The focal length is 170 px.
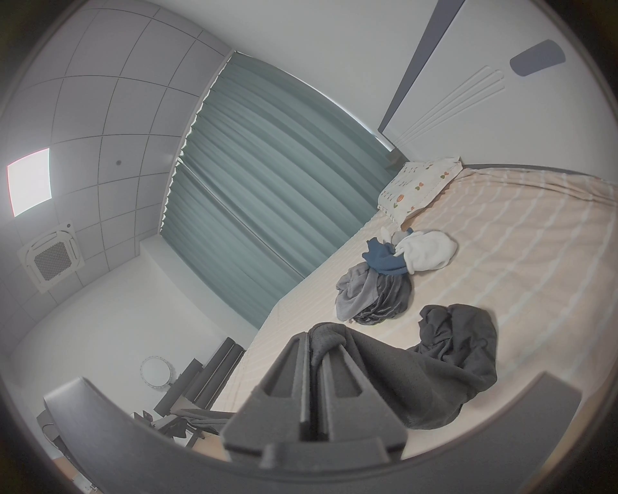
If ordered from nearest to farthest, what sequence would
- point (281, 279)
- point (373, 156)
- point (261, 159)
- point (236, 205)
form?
point (373, 156) < point (261, 159) < point (236, 205) < point (281, 279)

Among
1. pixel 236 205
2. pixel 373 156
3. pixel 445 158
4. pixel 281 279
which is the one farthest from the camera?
pixel 281 279

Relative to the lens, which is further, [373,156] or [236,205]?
[236,205]

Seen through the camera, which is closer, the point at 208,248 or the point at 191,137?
the point at 191,137

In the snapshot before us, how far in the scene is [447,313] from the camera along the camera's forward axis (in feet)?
0.764

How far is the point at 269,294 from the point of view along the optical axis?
2.398 m

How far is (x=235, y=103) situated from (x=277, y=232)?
1625 millimetres

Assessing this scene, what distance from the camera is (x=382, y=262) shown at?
485 mm

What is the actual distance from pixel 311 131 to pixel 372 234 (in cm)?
120.4

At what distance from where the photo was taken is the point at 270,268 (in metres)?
2.186

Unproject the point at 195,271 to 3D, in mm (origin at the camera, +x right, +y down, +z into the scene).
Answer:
(-2081, 441, 2685)

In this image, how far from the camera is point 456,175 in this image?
535 millimetres

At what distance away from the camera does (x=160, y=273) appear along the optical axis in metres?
2.314

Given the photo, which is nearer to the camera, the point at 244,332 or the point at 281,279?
the point at 281,279

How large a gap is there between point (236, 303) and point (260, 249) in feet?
4.239

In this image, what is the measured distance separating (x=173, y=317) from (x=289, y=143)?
10.253ft

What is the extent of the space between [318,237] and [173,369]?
287.8cm

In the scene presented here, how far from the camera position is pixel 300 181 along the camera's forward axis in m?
1.661

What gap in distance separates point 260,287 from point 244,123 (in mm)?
2143

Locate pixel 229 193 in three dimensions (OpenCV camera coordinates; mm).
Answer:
(-994, -670, 1907)

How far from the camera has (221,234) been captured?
2.189m

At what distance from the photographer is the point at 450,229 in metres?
0.429

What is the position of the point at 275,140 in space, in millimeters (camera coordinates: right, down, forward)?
(-347, -1115, 1542)
